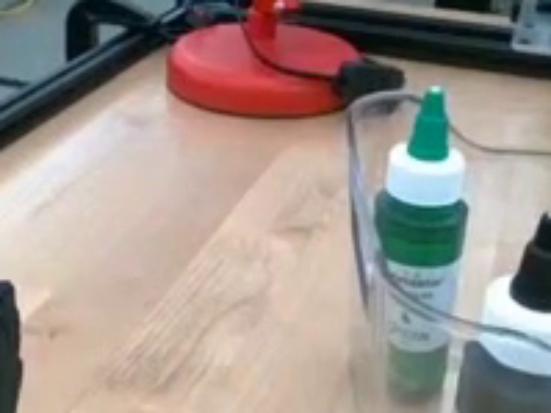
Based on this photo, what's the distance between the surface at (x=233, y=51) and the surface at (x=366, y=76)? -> 101 millimeters
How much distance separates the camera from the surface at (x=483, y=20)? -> 809 millimeters
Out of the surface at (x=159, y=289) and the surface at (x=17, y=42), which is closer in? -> the surface at (x=159, y=289)
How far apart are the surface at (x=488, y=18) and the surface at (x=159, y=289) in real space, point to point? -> 517 millimeters
